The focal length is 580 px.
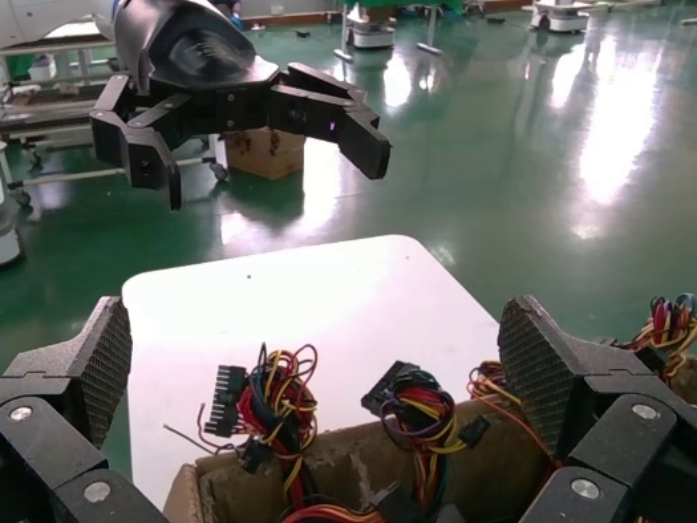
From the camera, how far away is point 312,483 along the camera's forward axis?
0.39 metres

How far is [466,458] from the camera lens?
44.5 centimetres

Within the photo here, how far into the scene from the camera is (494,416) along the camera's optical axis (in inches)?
17.22

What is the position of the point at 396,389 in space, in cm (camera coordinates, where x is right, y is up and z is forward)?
(3.0, -8.3, 37.6)

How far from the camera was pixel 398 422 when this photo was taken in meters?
0.38

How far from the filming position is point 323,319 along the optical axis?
0.90m

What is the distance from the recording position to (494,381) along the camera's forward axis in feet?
1.52

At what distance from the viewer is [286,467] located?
37.9 cm

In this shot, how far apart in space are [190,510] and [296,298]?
59.8 centimetres

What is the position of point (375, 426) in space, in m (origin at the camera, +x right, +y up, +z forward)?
(0.018, -0.117, 0.412)

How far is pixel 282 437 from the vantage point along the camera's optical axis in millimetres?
372

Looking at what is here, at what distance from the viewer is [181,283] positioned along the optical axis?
0.96 m

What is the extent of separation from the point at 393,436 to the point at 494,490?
131 millimetres

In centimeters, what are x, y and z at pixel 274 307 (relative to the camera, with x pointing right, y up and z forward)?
(-12.0, -7.3, 91.4)

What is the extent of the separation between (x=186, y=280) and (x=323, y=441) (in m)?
0.63

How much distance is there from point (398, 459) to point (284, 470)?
0.275 feet

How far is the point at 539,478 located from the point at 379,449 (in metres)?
0.15
